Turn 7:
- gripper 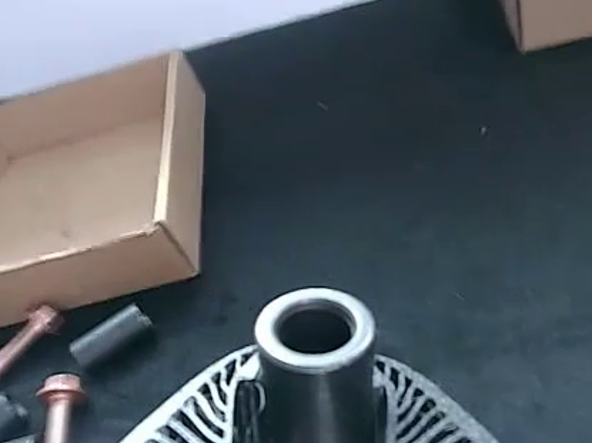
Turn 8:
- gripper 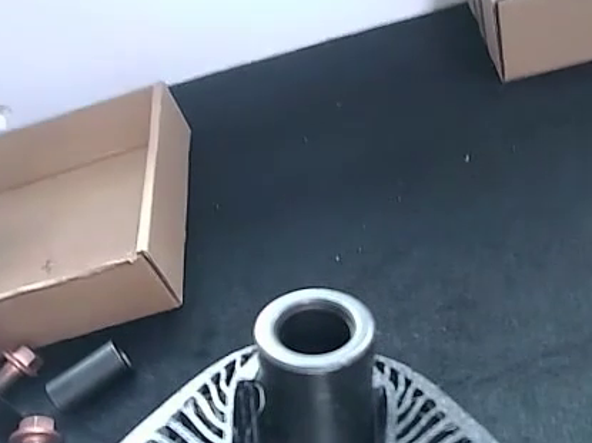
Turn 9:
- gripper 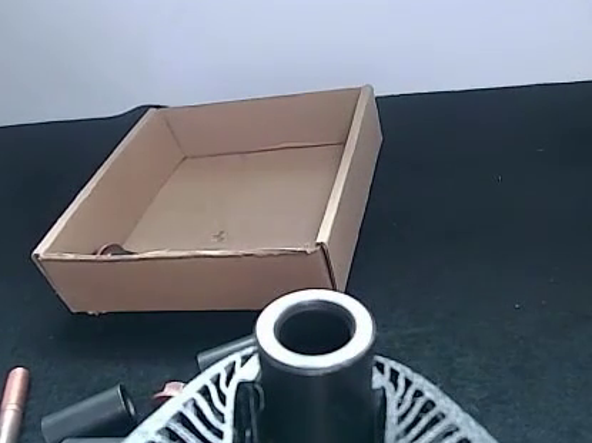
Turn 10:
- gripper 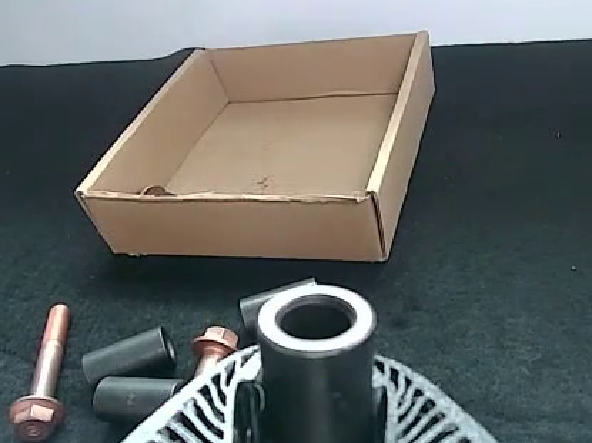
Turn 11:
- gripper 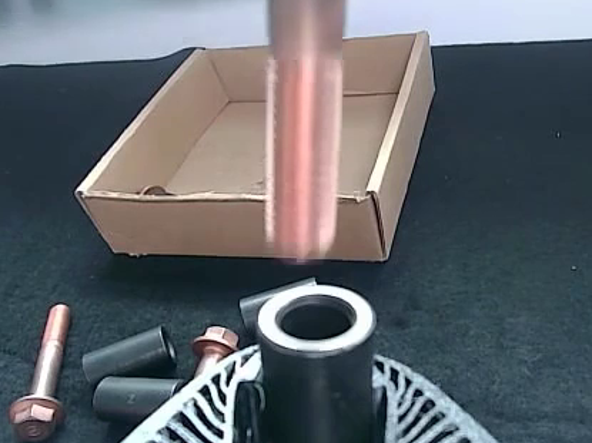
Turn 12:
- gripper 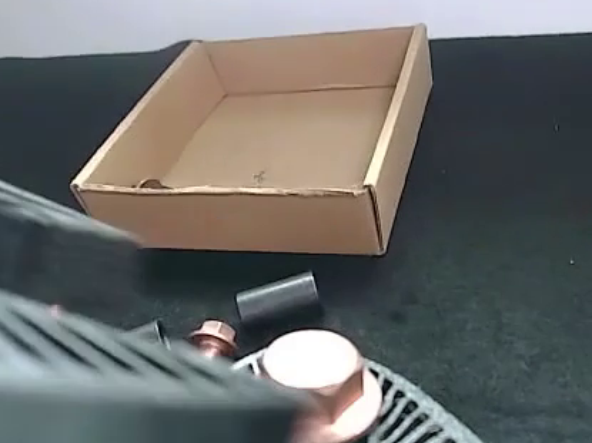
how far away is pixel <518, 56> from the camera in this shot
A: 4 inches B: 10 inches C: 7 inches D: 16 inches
D
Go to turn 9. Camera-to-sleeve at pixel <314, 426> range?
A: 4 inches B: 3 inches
A
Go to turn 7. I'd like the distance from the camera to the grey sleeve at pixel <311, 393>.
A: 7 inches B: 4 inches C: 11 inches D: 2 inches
B
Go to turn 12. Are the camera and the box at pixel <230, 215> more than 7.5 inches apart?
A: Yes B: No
A
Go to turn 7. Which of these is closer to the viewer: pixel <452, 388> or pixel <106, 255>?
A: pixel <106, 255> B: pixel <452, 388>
B
